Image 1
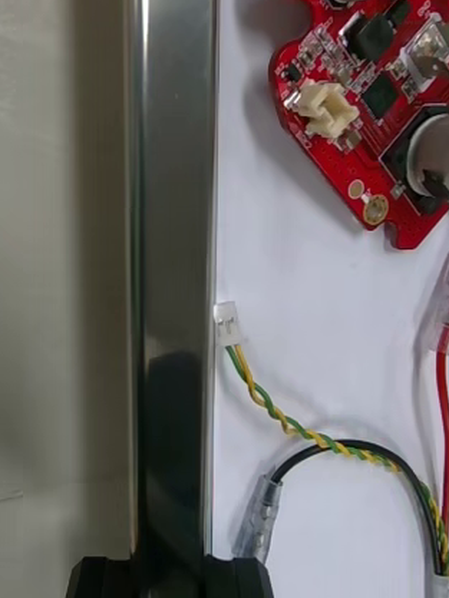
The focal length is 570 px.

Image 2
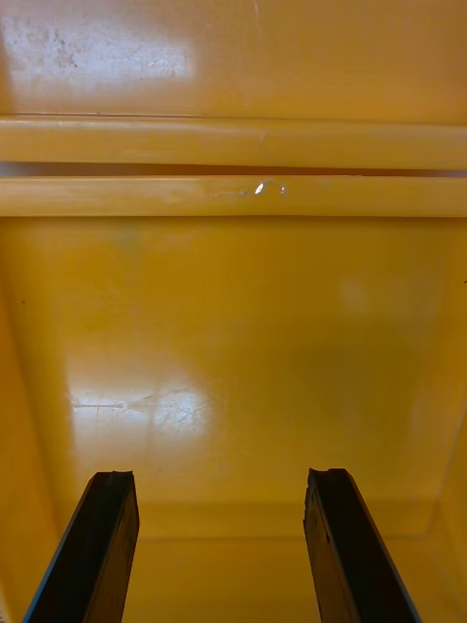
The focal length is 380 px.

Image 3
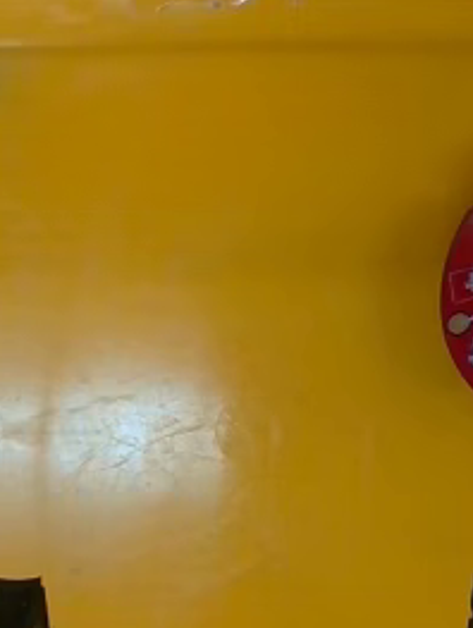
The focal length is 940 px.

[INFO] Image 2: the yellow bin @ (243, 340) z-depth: 24 centimeters
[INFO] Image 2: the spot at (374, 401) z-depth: 26 centimeters
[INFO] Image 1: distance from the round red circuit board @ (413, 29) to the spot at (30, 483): 12 centimeters
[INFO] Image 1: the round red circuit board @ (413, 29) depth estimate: 12 centimeters
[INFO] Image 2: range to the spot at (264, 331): 24 centimeters
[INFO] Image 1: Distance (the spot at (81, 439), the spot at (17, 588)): 4 centimeters
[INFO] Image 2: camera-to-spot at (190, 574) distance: 30 centimeters
